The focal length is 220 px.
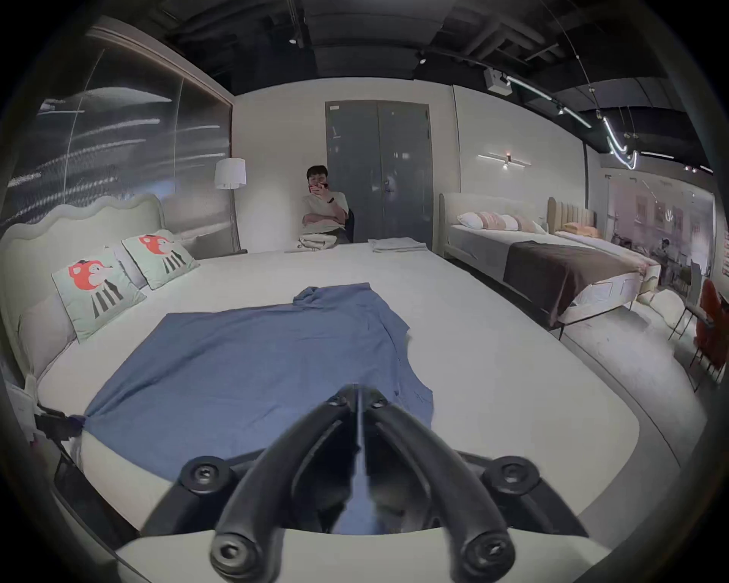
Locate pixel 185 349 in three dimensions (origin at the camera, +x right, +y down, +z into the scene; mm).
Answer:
(-394, 125, 359)

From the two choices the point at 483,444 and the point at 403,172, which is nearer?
the point at 483,444

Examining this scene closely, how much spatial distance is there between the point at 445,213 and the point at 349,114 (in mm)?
1895

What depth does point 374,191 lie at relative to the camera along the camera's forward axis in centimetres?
271.7

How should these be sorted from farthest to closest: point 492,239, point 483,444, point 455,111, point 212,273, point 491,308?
point 455,111 → point 492,239 → point 212,273 → point 491,308 → point 483,444

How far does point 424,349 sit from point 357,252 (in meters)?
0.819

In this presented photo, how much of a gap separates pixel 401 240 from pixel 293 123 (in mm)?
2477

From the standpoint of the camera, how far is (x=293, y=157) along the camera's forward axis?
2.418 m

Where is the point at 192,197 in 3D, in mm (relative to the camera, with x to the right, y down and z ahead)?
(-1785, -988, 1630)

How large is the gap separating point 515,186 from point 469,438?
395.4 cm

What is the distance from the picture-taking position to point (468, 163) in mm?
2583

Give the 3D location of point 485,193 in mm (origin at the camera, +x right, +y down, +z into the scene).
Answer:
(1858, -1533, 2758)

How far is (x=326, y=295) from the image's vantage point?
55.8cm

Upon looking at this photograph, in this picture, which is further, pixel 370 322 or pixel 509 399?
pixel 370 322

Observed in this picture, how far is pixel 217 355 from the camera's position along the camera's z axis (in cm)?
34.8

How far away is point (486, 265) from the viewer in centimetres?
187.8

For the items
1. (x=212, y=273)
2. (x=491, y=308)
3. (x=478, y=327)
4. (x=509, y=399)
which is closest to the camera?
(x=509, y=399)

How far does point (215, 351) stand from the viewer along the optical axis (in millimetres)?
361

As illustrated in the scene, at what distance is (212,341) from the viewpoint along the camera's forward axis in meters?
0.391

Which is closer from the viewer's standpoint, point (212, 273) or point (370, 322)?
point (370, 322)

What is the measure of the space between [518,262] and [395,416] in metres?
1.812

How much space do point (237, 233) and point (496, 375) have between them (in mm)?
3208

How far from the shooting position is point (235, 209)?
2.574 m
